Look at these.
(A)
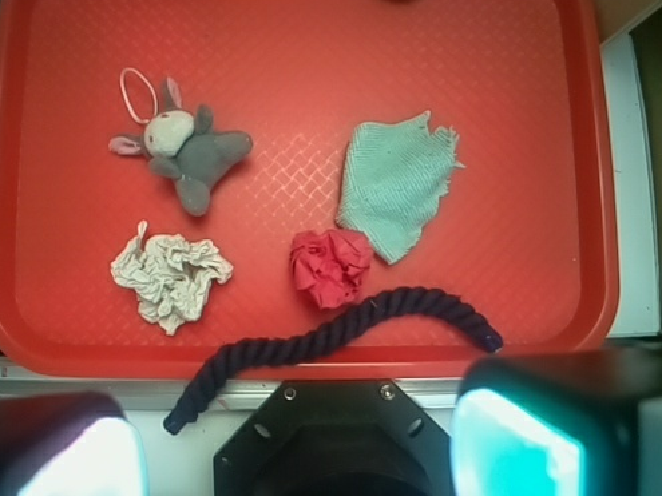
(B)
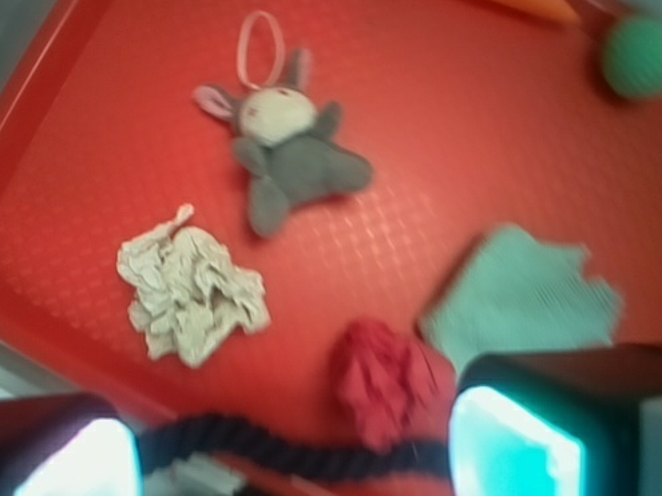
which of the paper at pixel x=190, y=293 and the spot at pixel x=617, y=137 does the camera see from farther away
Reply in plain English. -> The spot at pixel x=617, y=137 is further.
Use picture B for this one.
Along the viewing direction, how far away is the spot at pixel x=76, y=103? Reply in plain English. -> It's roughly 0.210 m from the lens.
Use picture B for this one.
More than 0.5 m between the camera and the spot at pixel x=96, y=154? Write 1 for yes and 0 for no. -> 0
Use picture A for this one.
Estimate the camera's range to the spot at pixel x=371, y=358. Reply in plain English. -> Roughly 0.261 m from the viewpoint.
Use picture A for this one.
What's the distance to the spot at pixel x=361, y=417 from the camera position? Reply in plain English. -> Depth: 0.258 m.
